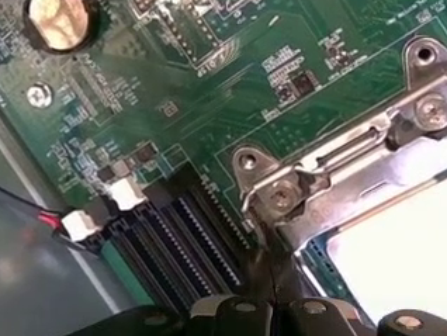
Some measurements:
How far away does point (415, 8) sit from the point where this was shot? Tell me briefly. 136 millimeters or so.
The round coin cell battery at (61, 17) is how far from the camera? Tell me briefly. 160 millimeters or so.
Let me check the distance from point (319, 0) to the round coin cell battery at (61, 17). Tell me briefly. Around 75 millimeters, point to point.
Does point (246, 333) or point (319, 0) sit farther from the camera? Answer in a sentence. Point (319, 0) is deeper.
Please report the distance between the lens and the cpu at (430, 250). Tell me briefly. Approximately 148 millimeters.
Point (198, 97) and point (389, 319): which is further from the camera? Answer in a sentence. Point (198, 97), it's more distant.
Tell me if point (239, 141) is beyond 90 millimeters from the camera. Reply YES or NO. YES
How far is the cpu at (430, 250) to point (415, 8)? Tell me briefly. Best guess: 63 millimeters.
